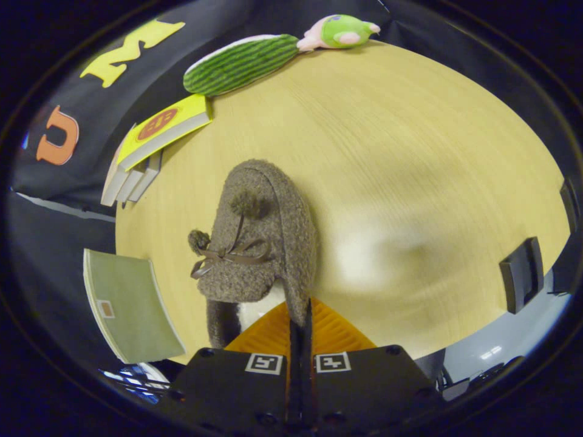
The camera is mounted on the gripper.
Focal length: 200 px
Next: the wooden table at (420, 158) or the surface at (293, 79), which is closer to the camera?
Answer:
the wooden table at (420, 158)
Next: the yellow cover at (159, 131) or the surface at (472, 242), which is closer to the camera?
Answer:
the surface at (472, 242)
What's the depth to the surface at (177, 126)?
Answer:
about 36.1 centimeters
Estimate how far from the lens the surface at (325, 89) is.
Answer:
about 24.8 centimeters
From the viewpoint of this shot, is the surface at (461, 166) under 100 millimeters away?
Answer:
no
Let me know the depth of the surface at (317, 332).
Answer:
about 9.3 centimeters
